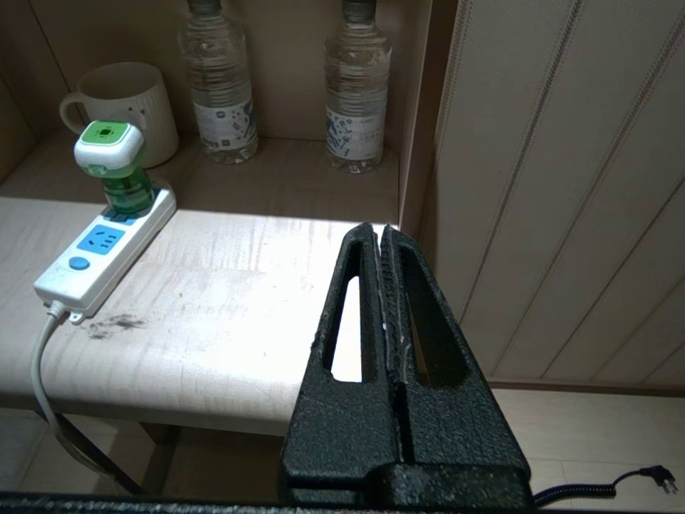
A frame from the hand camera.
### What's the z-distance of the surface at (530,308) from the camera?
33.3 inches

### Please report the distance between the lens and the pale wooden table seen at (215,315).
16.8 inches

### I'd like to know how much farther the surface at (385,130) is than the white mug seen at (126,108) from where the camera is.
3.2 inches

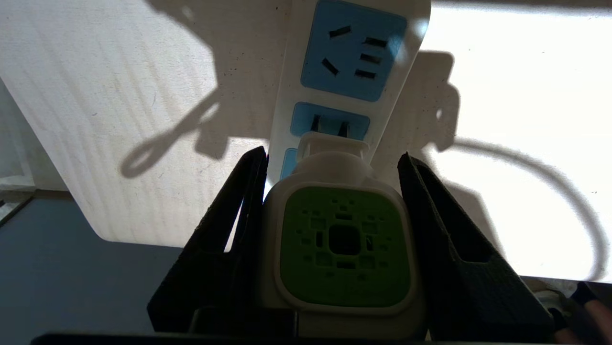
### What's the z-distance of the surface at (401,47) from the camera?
4.9 inches

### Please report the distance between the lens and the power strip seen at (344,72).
5.0 inches

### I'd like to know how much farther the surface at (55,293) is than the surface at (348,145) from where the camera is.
37.0 inches

